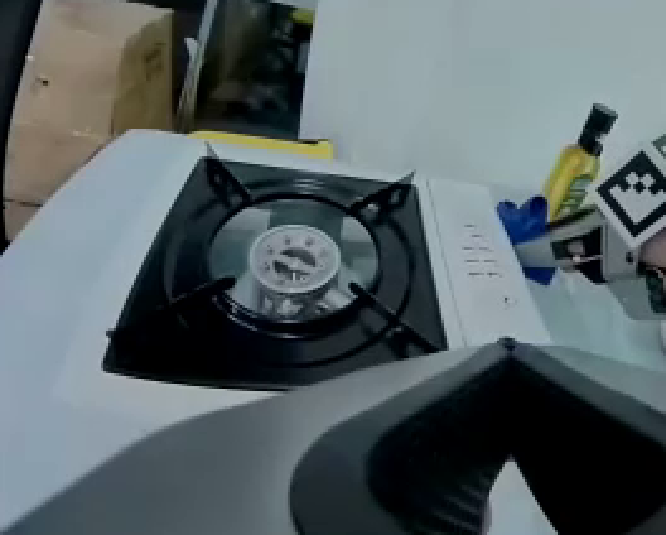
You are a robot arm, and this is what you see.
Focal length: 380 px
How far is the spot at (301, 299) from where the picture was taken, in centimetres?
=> The depth is 28.4 centimetres.
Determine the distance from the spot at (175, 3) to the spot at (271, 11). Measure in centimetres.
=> Somewhere around 56.1 centimetres.
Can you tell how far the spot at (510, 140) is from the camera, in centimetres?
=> Roughly 104.0 centimetres.
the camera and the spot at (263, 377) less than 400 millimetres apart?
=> yes
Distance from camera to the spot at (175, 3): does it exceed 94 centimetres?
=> yes
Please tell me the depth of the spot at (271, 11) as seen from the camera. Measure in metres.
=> 1.705 metres from the camera.
